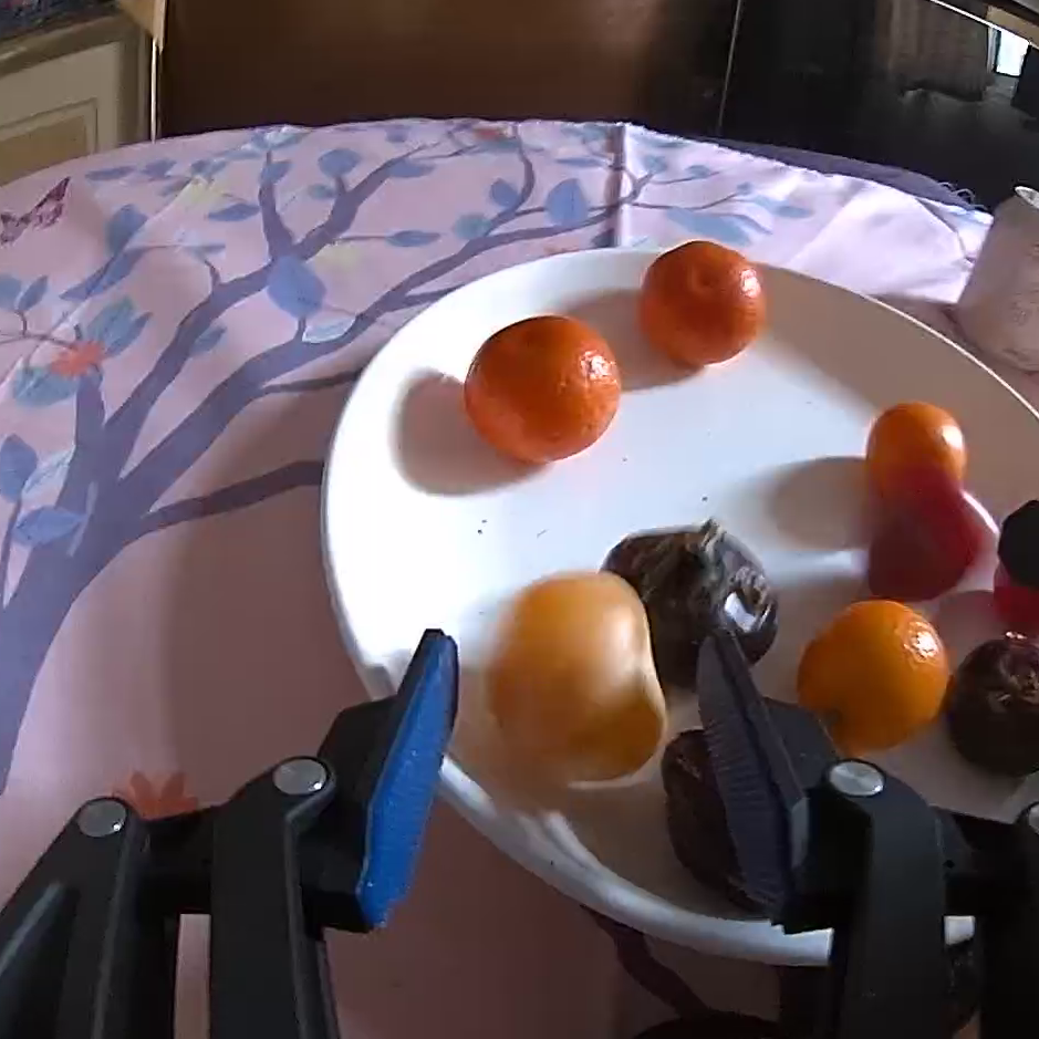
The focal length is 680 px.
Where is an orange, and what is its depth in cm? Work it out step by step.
Position in the image: (544, 386)
Edge pixels: (473, 423), (612, 354)
Size in pixels = sqrt((612 - 473)^2 + (423 - 354)^2) = 155 px
Physical size: about 4.5 cm
Distance = focal length * physical size / size in pixels = 680 * 4.5 / 155 = 19.7 cm
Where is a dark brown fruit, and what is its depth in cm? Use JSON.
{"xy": [1012, 710], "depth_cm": 14.0}
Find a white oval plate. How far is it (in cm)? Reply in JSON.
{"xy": [434, 530], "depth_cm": 17.8}
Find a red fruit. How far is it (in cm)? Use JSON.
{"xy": [1025, 611], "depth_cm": 17.6}
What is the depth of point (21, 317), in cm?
24.1
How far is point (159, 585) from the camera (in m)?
0.17
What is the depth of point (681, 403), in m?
0.24
